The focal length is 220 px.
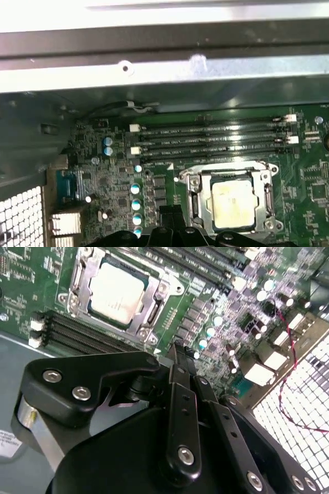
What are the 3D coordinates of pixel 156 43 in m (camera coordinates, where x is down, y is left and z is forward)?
(-0.025, 0.003, 0.069)

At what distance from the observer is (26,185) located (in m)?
0.150

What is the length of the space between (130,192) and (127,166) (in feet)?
0.082

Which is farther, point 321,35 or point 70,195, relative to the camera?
point 70,195

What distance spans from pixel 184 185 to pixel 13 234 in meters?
0.141

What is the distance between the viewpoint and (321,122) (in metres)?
0.229

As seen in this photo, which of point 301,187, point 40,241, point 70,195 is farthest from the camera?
point 301,187

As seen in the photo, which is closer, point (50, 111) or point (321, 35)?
point (321, 35)

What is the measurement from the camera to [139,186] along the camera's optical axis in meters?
0.210

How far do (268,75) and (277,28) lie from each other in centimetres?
1.5

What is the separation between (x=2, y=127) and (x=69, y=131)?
0.075 meters

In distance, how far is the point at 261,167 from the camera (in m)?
0.218

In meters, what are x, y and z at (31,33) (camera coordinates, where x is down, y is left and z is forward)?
(-0.028, 0.041, 0.066)

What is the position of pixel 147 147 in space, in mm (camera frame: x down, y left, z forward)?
(23, 16, 211)

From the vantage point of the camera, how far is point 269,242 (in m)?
0.215

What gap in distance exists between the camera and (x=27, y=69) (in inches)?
2.61

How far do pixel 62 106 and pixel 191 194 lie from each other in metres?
0.140

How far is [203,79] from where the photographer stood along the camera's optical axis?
0.070 meters

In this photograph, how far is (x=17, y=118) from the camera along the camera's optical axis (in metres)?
0.099

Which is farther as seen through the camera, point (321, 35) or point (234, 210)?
point (234, 210)

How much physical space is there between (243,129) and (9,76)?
200mm

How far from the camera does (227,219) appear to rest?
0.678 feet

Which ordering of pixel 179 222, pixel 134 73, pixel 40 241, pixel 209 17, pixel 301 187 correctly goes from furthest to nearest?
pixel 209 17
pixel 301 187
pixel 40 241
pixel 179 222
pixel 134 73
